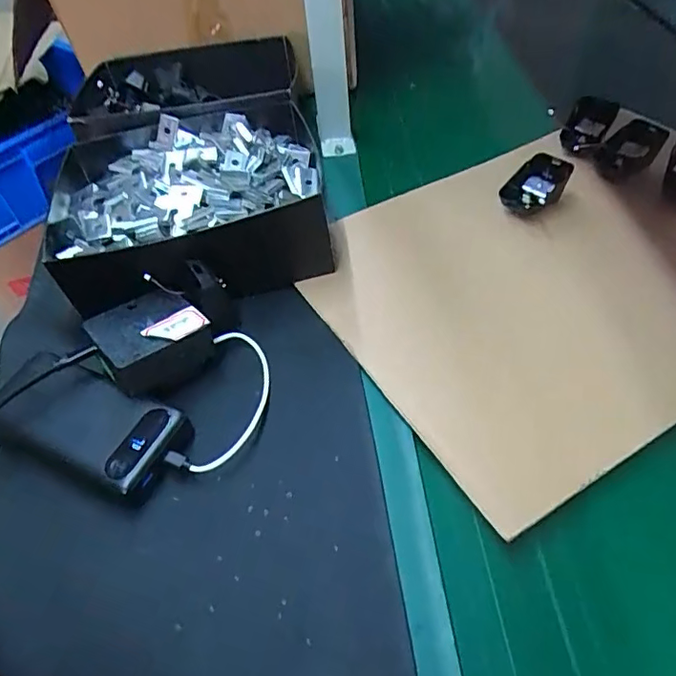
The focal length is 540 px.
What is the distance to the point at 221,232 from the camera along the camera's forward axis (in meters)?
0.44

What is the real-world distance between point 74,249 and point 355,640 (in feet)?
1.23

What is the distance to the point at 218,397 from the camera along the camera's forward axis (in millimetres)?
440

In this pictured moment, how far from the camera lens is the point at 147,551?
35.5cm

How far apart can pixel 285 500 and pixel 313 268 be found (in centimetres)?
21.8

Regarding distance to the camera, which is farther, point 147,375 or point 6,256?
point 6,256

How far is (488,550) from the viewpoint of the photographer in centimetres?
35.3

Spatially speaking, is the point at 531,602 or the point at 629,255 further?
the point at 629,255

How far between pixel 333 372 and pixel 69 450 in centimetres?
20.2

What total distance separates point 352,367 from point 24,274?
96.9 centimetres

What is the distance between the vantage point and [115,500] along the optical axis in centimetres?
37.8

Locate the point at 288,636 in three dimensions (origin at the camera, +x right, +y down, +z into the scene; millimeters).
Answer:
(-29, 176, 317)

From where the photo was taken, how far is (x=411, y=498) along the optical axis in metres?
0.36

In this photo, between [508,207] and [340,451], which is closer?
[340,451]

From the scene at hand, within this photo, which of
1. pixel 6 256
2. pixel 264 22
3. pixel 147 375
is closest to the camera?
pixel 147 375

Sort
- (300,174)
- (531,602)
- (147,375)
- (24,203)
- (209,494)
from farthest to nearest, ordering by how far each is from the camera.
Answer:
1. (24,203)
2. (300,174)
3. (147,375)
4. (209,494)
5. (531,602)

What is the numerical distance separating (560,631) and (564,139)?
0.51 meters

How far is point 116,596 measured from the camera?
34.4cm

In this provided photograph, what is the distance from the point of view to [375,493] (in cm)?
37.2

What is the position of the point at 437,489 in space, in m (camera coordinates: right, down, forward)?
(0.069, 0.104, 0.371)

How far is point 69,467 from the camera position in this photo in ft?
1.28

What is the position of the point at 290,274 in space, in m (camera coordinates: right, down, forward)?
(-0.044, -0.059, 0.503)

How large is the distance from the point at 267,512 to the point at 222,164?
0.32 meters
